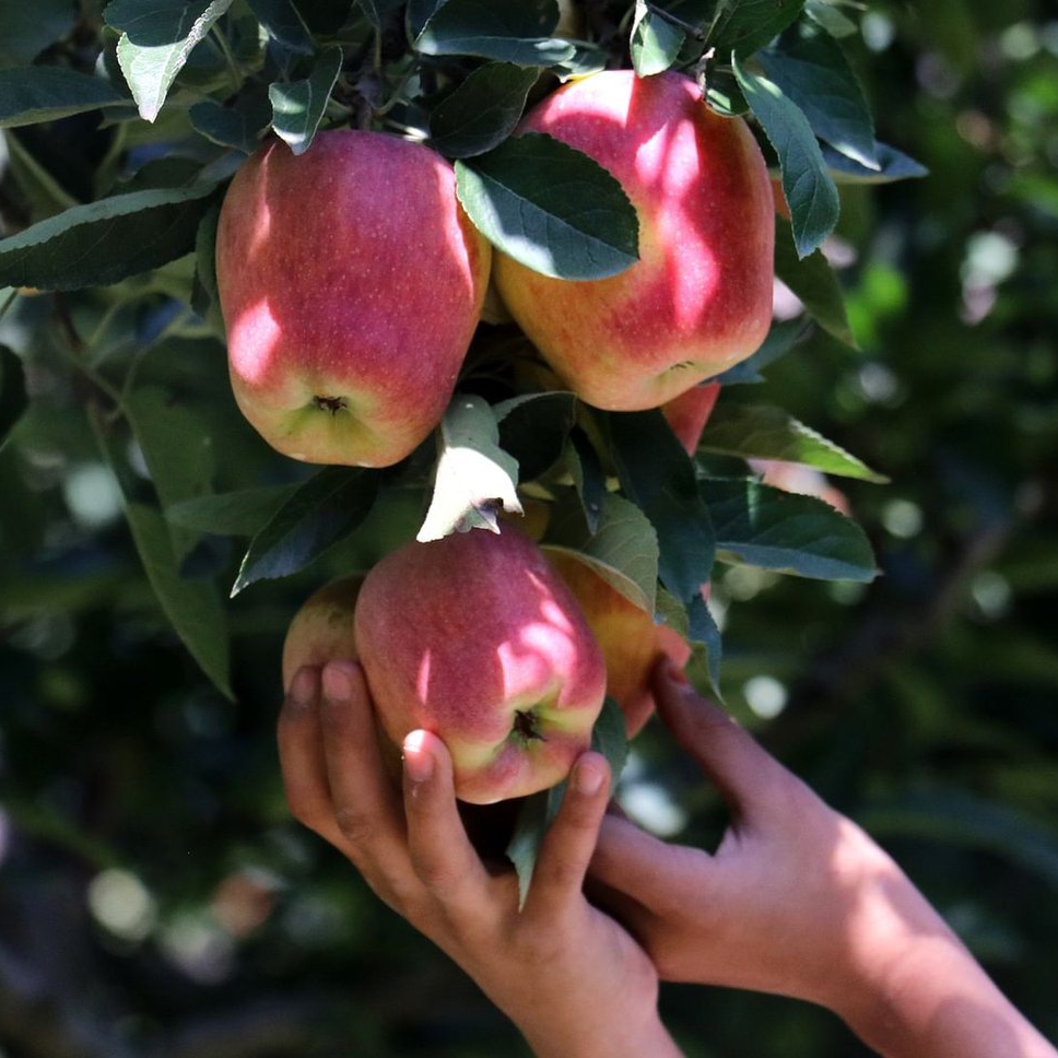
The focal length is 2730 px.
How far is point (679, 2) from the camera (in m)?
0.705
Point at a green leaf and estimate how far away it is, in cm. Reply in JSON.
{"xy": [91, 242], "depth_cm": 67.5}
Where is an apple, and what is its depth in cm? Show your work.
Pixel: (678, 245)
Endpoints: (639, 410), (671, 74)
Size in the image = √((671 − 639)² + (410 − 74)²) = 338 px
Physical size ≈ 8.4 cm
Distance = focal length × physical size / size in the image = 2730 × 8.4 / 338 = 67.8 cm
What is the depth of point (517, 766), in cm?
70.0
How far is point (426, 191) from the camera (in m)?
0.669
